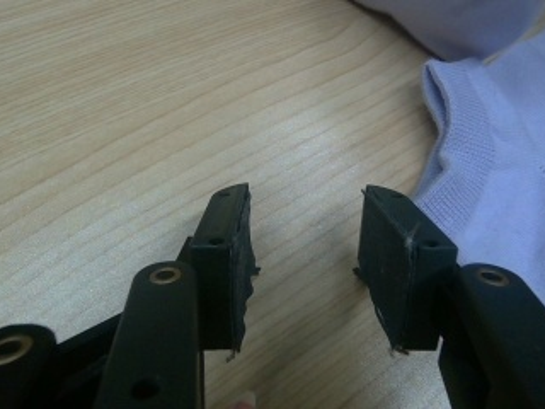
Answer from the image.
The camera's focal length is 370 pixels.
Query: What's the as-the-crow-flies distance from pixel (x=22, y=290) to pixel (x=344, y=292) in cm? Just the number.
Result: 9.1
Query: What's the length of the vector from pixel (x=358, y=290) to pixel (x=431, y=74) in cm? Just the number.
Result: 8.1
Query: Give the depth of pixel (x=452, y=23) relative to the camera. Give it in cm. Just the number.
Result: 13.8
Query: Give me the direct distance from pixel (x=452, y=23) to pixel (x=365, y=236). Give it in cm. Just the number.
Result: 9.9
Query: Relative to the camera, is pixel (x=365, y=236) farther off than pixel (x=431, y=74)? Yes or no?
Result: no
